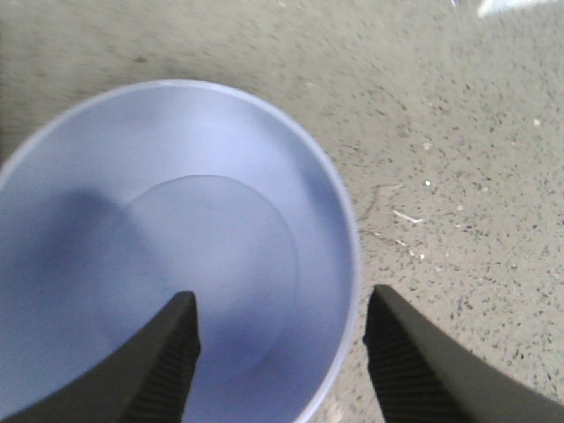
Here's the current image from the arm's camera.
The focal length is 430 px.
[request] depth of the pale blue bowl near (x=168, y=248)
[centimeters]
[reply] 22.6 centimeters.
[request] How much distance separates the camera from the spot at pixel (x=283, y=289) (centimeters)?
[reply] 21.8 centimeters.
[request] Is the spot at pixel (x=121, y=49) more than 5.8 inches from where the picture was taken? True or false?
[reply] True.
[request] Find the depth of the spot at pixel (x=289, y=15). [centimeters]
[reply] 26.8 centimeters.
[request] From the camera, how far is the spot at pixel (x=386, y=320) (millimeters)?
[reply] 98 millimeters.
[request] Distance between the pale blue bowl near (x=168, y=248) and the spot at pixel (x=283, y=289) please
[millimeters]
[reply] 64 millimeters.
